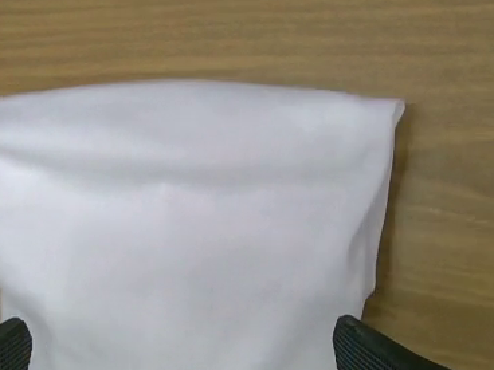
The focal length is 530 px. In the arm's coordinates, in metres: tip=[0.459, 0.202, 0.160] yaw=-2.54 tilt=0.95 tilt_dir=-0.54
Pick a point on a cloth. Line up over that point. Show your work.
Cloth: at (183, 229)
Where the gripper would land: (316, 290)
Offset right in the image ≈ -0.070 m
Offset up in the image ≈ 0.031 m
Image right, in the arm's axes = (cos(yaw), sin(yaw)) = (cos(-2.54), sin(-2.54)) = (-0.824, -0.566)
Image up, in the arm's axes = (-sin(yaw), cos(yaw)) = (0.566, -0.824)
Move = offset right × image right + offset up × image up = -0.070 × (-0.824, -0.566) + 0.031 × (0.566, -0.824) = (0.075, 0.014) m
New position = tip + move = (0.459, 0.202) + (0.075, 0.014) = (0.534, 0.216) m
Length of the move = √(0.075² + 0.014²) = 0.076 m
Lined up before moving (within 0.02 m)? 0.076 ≥ 0.02, so no
